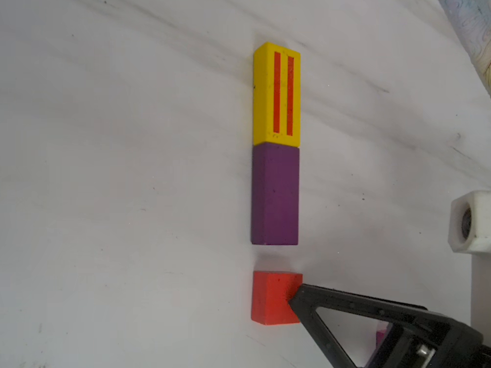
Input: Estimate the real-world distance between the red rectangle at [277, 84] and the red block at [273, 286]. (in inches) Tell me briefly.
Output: Going straight from the red rectangle at [277, 84] to the red block at [273, 286] covers 4.6 in.
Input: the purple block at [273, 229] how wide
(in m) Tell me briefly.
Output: The purple block at [273, 229] has a width of 0.030 m.
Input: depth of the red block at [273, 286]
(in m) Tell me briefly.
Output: The red block at [273, 286] lies at roughly 0.203 m from the camera.
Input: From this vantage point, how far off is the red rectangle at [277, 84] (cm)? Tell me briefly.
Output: The red rectangle at [277, 84] appears at a camera distance of 20.5 cm.
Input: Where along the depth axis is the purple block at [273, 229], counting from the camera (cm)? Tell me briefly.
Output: Along the camera's viewing axis, the purple block at [273, 229] is 20.4 cm out.
